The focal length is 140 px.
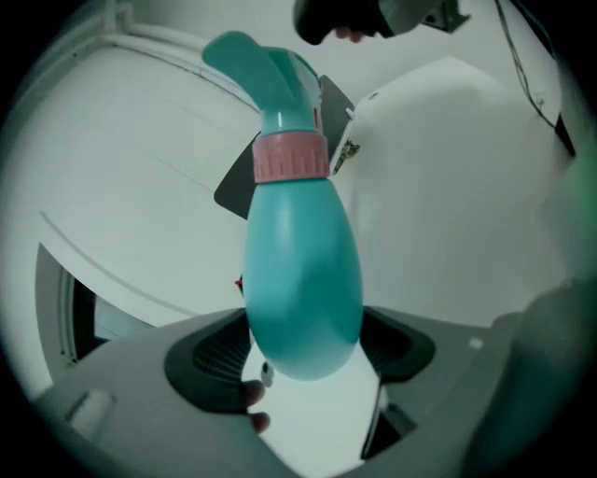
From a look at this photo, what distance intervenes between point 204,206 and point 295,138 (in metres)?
0.556

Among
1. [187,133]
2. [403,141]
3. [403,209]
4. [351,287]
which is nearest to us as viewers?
[351,287]

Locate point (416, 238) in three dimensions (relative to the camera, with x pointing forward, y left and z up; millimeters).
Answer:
(164, -161, -1)

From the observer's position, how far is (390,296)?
0.161 meters

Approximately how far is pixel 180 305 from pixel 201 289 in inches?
4.11

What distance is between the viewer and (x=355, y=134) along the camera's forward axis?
435 millimetres

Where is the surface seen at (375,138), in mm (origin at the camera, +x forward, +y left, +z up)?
(332, -218, 291)

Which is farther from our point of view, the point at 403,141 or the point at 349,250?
the point at 403,141

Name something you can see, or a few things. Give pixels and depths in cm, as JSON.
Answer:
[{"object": "pink collar", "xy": [290, 158], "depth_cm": 5.1}, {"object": "spray bottle", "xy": [304, 271], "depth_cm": 5.4}]

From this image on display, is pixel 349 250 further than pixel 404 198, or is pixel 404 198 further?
pixel 404 198

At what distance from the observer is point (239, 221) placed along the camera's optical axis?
0.539 m

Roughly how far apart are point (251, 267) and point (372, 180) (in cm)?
31.9

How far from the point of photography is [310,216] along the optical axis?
54mm

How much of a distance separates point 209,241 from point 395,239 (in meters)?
0.564

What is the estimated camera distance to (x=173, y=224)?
39.9cm

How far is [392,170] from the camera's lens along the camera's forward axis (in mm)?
245

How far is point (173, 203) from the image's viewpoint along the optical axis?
398 millimetres

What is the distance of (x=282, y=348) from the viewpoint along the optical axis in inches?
2.37
